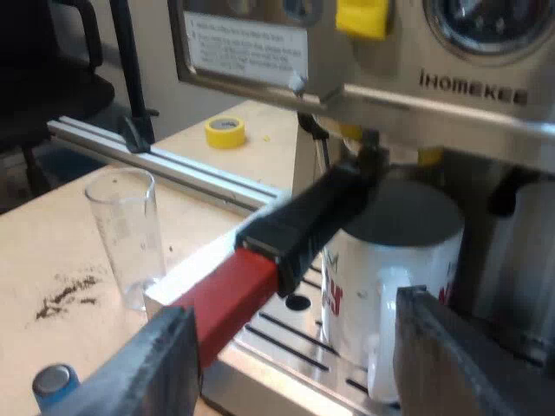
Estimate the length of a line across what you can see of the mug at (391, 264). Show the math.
Real span ≈ 12.1 cm
Edges: (344, 357), (431, 187)
Span in the image = √((431 - 344)² + (357 - 187)²) = 191 px
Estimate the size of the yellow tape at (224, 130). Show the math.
Real span ≈ 5.4 cm
Edges: (205, 132), (244, 132)
Span in the image = 244 - 205 = 39 px
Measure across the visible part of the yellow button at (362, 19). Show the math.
Real span ≈ 2.0 cm
Edges: (336, 19), (387, 19)
Span in the image = 387 - 336 = 51 px
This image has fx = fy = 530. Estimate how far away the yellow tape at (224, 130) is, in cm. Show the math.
Distance = focal length × real span / span in the image = 530 × 5.4 / 39 = 73.4 cm
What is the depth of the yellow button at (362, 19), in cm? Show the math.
Distance = focal length × real span / span in the image = 530 × 2.0 / 51 = 20.8 cm
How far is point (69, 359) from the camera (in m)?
0.421
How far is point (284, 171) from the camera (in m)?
0.679
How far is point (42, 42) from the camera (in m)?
1.689
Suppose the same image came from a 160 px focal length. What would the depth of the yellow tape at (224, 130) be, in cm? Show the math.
Distance = focal length × real span / span in the image = 160 × 5.4 / 39 = 22.2 cm
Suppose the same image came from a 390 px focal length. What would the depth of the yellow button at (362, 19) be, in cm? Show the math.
Distance = focal length × real span / span in the image = 390 × 2.0 / 51 = 15.3 cm
